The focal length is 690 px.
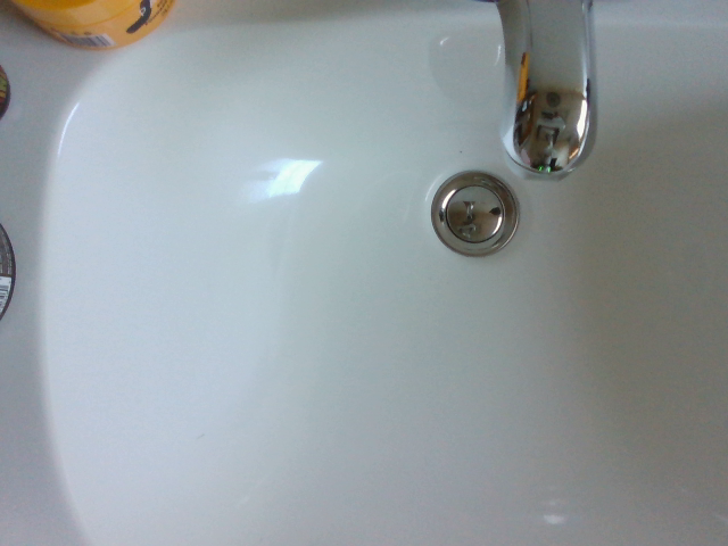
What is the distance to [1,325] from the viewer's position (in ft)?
1.060

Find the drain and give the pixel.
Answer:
[474, 213]

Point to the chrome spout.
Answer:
[548, 109]
